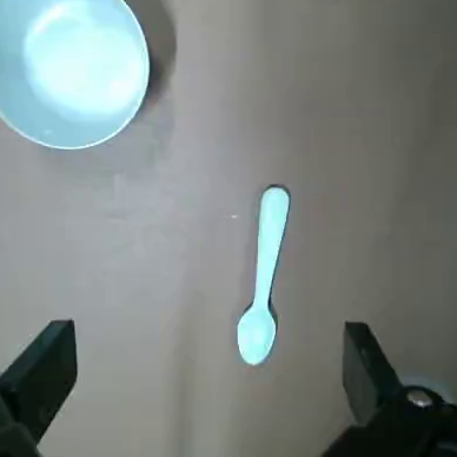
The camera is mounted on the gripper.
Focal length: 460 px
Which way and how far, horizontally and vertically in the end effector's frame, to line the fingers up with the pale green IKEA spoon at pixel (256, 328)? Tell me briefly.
The gripper should go 22mm right and 108mm down.
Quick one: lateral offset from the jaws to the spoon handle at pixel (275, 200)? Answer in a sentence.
Compared with the fingertips, the spoon handle sits off to the side by 36mm right.
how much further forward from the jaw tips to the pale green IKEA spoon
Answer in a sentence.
Along where the gripper points, the separation between its tips and the pale green IKEA spoon is 232mm.
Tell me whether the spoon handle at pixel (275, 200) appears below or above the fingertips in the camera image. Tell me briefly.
The spoon handle at pixel (275, 200) appears above the fingertips in the camera image.
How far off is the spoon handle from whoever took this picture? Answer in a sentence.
The distance from the camera to the spoon handle comes out to 373mm.
